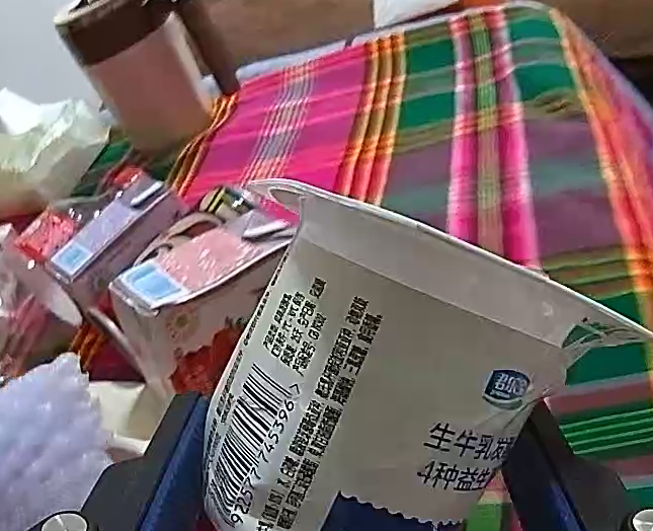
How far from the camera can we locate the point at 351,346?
8.6 centimetres

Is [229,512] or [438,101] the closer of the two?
[229,512]

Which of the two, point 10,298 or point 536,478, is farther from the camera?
point 10,298

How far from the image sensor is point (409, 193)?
0.310m

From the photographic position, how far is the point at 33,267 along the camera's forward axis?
0.302 m

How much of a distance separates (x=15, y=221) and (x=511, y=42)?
42.1 centimetres

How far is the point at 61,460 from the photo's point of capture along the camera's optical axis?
13.4cm

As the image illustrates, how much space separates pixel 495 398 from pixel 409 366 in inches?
0.56

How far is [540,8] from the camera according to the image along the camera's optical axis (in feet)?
1.344

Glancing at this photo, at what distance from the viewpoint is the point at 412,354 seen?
8.4 cm

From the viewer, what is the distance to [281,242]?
0.231 m

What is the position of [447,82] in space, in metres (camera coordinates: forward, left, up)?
(0.385, -0.078, 0.118)

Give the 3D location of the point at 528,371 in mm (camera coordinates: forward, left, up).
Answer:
(86, -29, -15)

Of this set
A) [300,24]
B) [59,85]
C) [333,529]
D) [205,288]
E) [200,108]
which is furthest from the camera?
[59,85]

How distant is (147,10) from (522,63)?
0.858ft

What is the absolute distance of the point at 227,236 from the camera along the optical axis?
23.9cm

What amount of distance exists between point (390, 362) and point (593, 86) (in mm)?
309
